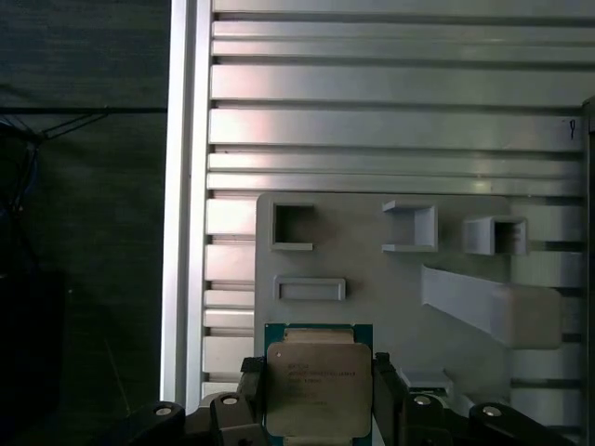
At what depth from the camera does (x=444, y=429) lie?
0.095 m

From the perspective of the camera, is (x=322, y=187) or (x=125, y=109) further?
(x=125, y=109)

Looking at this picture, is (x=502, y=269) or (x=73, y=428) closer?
(x=502, y=269)

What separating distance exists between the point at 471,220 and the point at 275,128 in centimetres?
18.4

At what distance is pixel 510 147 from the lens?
1.056ft

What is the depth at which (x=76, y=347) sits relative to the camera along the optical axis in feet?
3.806

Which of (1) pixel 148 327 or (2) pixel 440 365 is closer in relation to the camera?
(2) pixel 440 365

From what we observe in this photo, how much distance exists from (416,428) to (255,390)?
5.3 cm

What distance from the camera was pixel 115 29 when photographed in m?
1.213

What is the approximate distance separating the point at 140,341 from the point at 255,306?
1.008 meters

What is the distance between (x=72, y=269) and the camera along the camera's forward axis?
46.23 inches

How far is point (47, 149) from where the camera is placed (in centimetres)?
119.2

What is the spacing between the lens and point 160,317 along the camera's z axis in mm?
1167

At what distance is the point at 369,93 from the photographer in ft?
1.066

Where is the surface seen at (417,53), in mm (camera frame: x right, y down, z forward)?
(109, -154, 326)

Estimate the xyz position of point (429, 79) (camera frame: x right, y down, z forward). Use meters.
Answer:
(0.118, -0.131, 0.325)

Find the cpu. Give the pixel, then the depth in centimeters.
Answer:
(317, 375), 14.9 centimeters

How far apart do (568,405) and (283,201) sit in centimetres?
30.3
